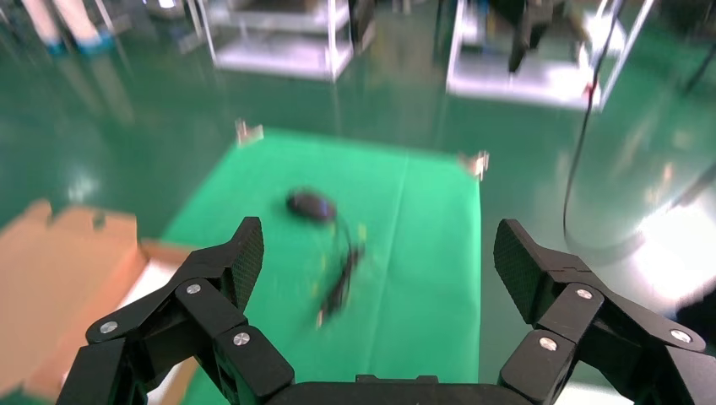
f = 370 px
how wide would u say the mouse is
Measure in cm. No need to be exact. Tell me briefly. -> About 6 centimetres, judging by the image.
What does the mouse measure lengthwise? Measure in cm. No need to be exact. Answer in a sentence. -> It comes to about 10 centimetres.
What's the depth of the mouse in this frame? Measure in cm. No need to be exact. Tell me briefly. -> 69 centimetres.
